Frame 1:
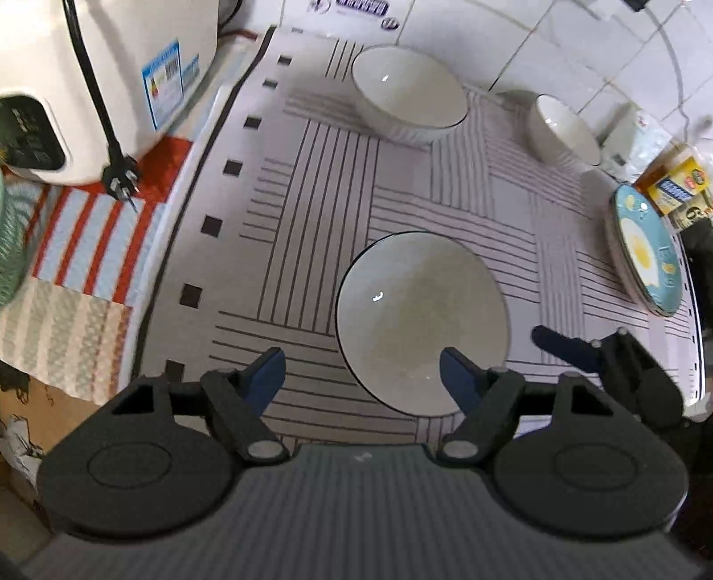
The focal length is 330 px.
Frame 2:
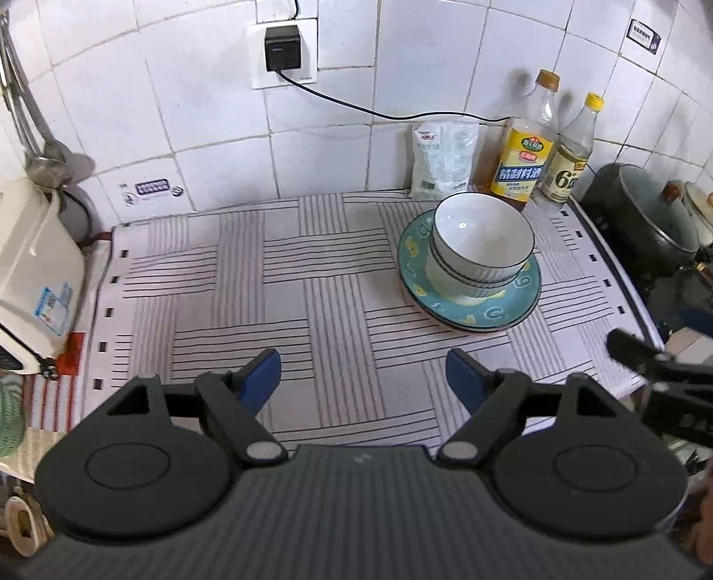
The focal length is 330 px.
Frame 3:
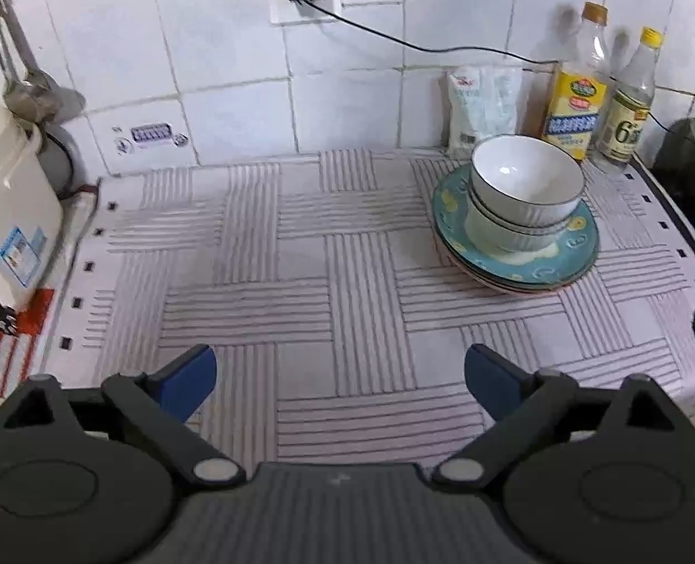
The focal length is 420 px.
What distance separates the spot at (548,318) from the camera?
~417 millimetres
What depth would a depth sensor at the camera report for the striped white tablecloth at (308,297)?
~440 millimetres
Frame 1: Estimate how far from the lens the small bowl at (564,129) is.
~372 millimetres
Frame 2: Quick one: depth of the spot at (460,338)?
~413 millimetres
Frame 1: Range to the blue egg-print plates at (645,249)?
~363 millimetres
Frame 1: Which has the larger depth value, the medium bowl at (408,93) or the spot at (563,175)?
the spot at (563,175)
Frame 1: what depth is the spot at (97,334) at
~193 millimetres
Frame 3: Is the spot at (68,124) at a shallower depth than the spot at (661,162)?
yes
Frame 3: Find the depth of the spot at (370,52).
~480 millimetres
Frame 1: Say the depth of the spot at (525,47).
~317 millimetres
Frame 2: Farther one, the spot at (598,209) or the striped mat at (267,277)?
the spot at (598,209)
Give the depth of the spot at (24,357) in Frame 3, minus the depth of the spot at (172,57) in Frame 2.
96 millimetres
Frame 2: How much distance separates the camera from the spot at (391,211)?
~526 millimetres
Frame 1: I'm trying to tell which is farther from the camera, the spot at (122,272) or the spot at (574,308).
the spot at (574,308)
